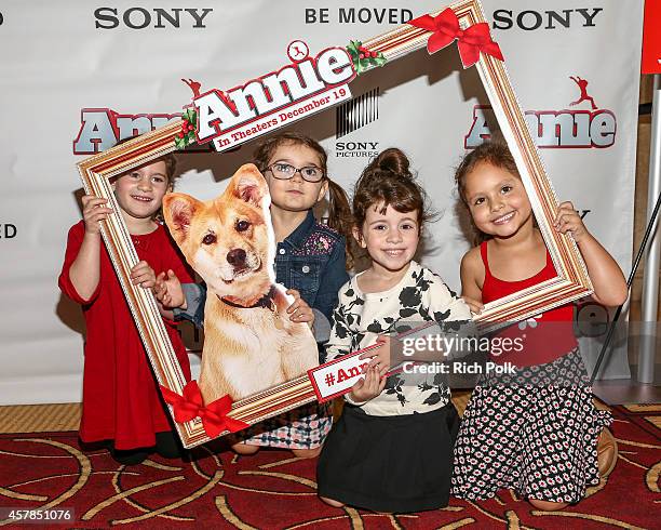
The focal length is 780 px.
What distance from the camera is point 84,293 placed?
85.6 inches

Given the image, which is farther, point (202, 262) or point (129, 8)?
point (129, 8)

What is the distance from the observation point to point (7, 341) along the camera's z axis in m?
2.85

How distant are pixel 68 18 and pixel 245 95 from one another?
1108 mm

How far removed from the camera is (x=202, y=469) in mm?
2229

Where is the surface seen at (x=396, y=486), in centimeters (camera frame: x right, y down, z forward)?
(17, 55, 193)

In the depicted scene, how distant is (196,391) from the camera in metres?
1.97

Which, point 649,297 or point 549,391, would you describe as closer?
point 549,391

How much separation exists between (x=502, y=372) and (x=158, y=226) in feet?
3.41

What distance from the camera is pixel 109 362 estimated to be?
2.33m

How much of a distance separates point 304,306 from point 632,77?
1597mm

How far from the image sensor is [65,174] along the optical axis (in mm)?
2754

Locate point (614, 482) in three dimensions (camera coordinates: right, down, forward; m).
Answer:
(0.77, 0.59, 2.11)

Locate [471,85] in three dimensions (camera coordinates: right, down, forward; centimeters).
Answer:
(50, -64, 278)

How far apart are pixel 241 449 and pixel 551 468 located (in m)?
0.90

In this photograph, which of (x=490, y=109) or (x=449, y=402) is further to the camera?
(x=490, y=109)

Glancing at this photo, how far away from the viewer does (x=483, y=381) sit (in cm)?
207

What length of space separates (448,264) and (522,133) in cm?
103

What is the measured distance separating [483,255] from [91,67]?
1529mm

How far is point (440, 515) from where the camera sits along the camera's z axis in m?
1.94

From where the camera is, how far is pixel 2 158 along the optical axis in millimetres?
2717
